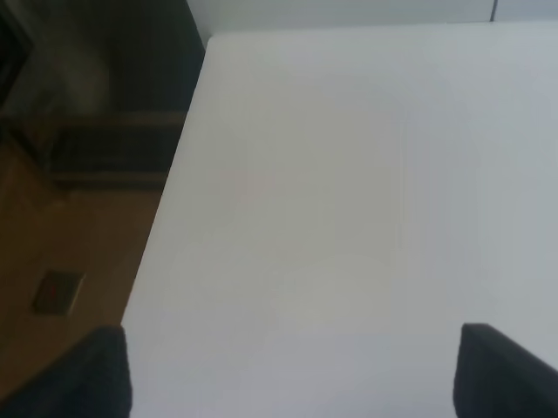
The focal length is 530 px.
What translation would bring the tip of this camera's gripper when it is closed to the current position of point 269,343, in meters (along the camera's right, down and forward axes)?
(-0.016, 0.092, 0.369)

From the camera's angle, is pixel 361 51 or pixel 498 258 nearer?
pixel 498 258

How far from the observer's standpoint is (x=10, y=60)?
174.6cm

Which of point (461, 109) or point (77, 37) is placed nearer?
point (461, 109)

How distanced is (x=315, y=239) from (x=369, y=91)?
22.8 cm

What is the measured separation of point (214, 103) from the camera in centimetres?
70.3

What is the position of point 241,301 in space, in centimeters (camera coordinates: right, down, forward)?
(-4.2, 8.9, 52.2)

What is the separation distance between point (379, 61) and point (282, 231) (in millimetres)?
287

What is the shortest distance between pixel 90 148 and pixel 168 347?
1.221 metres

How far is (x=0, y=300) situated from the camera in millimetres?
1343

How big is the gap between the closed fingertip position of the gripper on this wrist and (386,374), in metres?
0.365

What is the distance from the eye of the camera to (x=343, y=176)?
59.5 cm

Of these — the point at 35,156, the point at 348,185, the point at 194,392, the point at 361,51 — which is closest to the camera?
the point at 194,392

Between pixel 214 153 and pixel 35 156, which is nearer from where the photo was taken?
pixel 214 153

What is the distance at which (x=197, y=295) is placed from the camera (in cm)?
53.3

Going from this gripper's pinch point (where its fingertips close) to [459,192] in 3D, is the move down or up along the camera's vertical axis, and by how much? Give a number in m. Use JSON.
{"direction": "up", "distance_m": 0.050}

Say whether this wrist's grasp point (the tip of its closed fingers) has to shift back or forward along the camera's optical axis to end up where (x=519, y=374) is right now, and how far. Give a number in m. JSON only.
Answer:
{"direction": "back", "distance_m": 0.028}

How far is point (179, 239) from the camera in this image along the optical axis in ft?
1.900

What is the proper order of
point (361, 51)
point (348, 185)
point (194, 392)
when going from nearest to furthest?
point (194, 392) → point (348, 185) → point (361, 51)

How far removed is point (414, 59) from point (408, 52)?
17 millimetres

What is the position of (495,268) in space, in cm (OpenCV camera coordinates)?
(20.0, 5.3, 50.3)

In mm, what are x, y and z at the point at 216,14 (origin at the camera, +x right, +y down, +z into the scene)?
(-95, -279, 750)

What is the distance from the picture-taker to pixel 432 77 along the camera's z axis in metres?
0.666

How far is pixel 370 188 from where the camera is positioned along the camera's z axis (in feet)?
1.901

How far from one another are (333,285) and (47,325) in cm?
100.8

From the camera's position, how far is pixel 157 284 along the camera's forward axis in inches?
21.60

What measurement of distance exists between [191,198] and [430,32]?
0.393 metres
